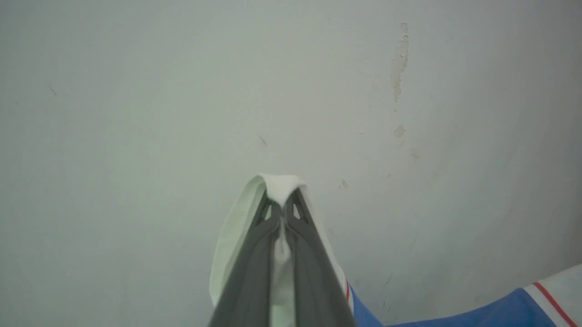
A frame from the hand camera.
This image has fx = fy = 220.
Question: camera to point [237, 103] distance pls
[cm] Number only.
Answer: 24.4

Question: I'm trying to tell which is farther from the camera, point [137, 265] or point [405, 257].
Answer: point [405, 257]

Question: Could you check if point [130, 81] is closer to the camera than 9 cm? Answer yes or no.
Answer: No

Question: Report the point-to-point distance between point [405, 47] and point [91, 99]. [cm] Number only.
Answer: 35.7

Question: From the camera, how far is point [405, 47], in cm? Number only.
Answer: 28.4

